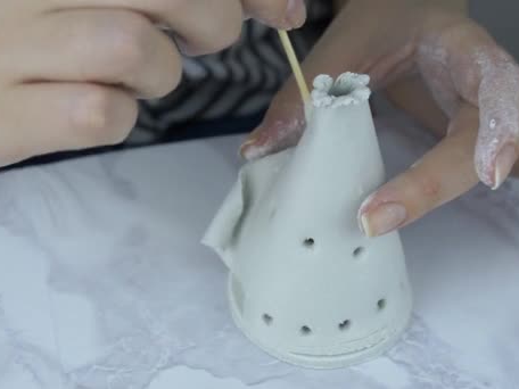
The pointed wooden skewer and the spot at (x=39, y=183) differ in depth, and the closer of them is the pointed wooden skewer.
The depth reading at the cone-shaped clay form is 552 mm.
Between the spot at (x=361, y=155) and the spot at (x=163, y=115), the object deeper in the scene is the spot at (x=163, y=115).
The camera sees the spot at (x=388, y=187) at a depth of 556 mm.
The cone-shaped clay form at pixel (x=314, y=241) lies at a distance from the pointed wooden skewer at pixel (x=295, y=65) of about 74 mm.
